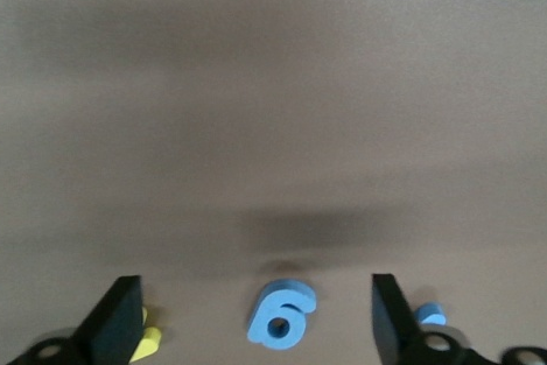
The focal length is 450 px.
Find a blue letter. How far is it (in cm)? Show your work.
Pixel: (280, 314)
Opposite edges: (266, 346), (298, 280)
Size in the image = sqrt((298 - 266)^2 + (346 - 280)^2) = 73 px
Real size: about 3.4 cm
Distance = focal length * real size / size in the image = 450 * 3.4 / 73 = 21.0 cm
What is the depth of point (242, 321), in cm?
20.7
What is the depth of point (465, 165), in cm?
18.3
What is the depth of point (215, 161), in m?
0.184
